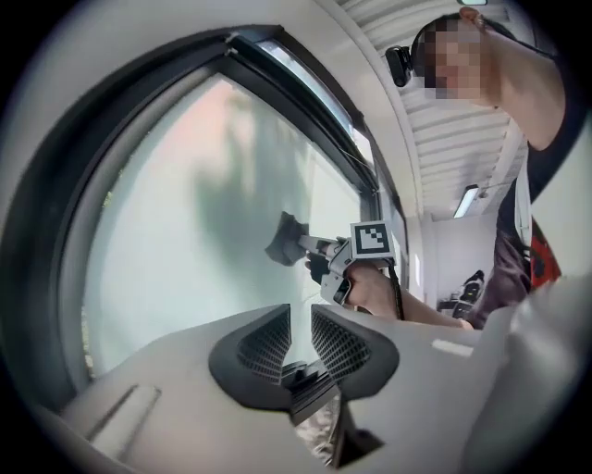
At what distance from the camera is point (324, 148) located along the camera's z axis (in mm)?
494

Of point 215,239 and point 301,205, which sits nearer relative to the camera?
point 215,239

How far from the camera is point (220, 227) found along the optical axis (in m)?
0.230

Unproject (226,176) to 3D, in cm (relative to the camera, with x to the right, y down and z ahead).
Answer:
(-14.0, -11.8, 24.4)

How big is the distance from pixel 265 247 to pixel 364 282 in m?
0.206

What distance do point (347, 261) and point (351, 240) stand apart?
37 mm

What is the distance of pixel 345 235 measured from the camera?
0.560 meters

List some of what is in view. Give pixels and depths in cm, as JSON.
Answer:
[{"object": "cloth", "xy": [282, 243], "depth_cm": 32.5}]

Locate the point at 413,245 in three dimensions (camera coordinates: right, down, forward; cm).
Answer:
(254.9, 20.9, 254.3)

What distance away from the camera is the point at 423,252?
8.324 ft

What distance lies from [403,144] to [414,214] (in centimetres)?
220.8

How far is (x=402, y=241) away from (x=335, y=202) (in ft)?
8.148

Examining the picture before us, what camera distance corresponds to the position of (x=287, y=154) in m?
0.370

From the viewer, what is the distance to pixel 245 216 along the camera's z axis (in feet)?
0.877

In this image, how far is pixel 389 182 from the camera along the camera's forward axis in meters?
1.859

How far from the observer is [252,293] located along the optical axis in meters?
0.260

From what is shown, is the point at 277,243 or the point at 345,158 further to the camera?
the point at 345,158
